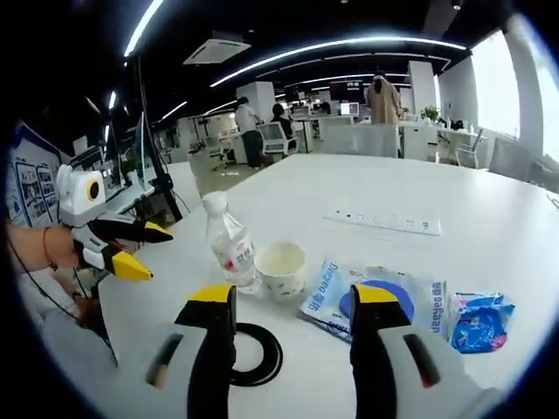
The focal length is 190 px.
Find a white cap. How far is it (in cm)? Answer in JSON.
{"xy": [214, 201], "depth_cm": 21.7}
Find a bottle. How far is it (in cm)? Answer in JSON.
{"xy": [228, 239], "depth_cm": 22.9}
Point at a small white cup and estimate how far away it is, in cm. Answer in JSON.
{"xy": [280, 264], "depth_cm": 24.3}
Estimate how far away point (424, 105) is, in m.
3.751
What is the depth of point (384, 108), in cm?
202.9
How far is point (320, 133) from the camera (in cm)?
528.9
